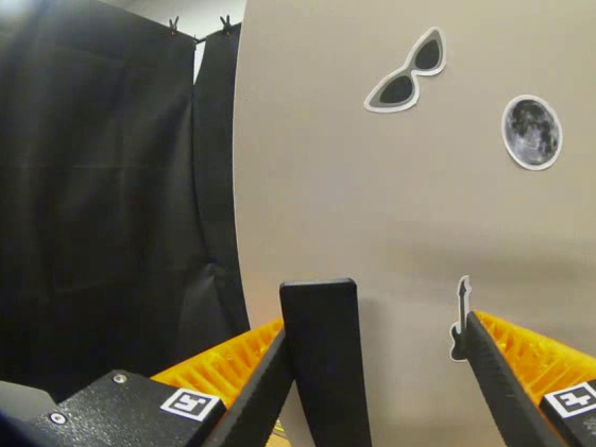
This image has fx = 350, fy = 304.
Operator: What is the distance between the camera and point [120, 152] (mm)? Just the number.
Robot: 928
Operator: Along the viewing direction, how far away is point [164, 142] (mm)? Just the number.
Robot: 1079
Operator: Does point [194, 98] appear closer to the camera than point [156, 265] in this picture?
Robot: nope
